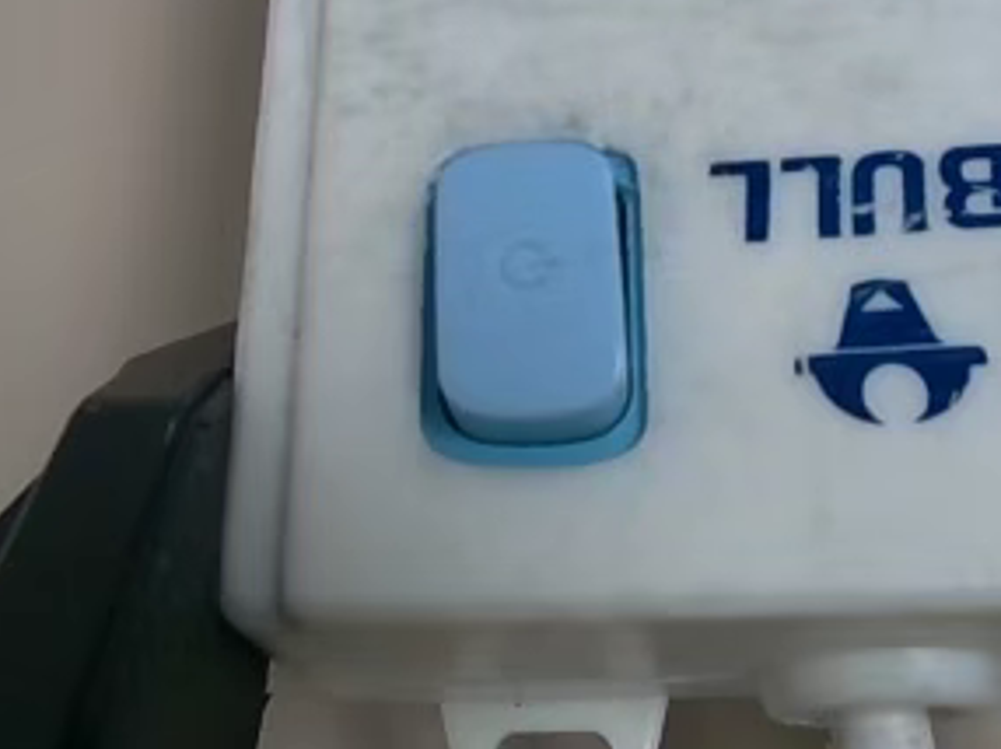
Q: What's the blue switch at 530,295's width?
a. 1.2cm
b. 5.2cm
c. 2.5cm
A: a
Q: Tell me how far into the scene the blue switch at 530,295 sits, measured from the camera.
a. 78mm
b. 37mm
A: a
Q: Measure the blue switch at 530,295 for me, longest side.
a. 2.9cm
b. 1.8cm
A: b
